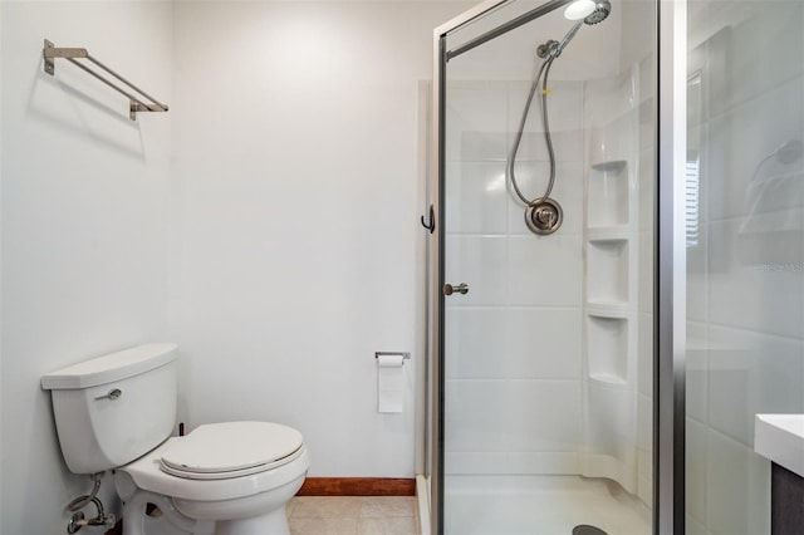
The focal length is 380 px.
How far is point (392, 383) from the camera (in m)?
1.707
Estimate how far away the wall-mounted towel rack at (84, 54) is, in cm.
114.4
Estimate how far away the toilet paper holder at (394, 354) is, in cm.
174.0
